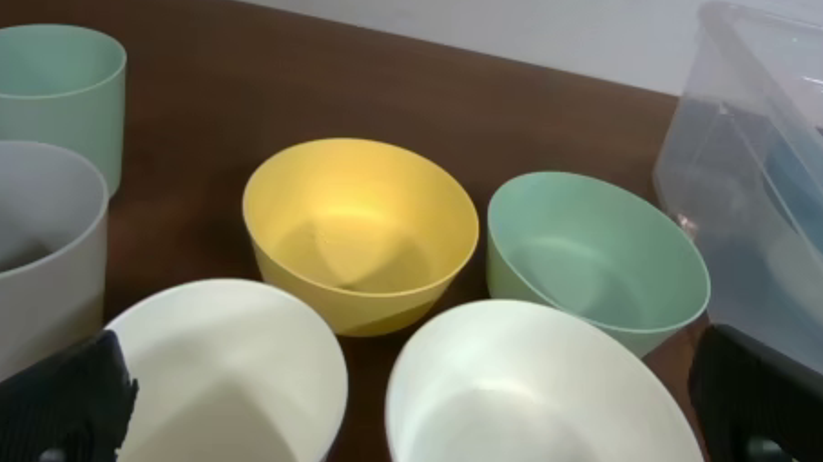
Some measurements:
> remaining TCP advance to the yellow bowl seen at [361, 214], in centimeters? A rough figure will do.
24 centimeters
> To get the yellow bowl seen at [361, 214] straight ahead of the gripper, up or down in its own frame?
down
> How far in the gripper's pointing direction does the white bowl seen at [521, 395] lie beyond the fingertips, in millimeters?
123 millimeters
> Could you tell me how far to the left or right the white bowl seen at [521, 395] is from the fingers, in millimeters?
48 millimeters right
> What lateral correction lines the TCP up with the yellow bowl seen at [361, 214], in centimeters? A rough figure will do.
3 centimeters left
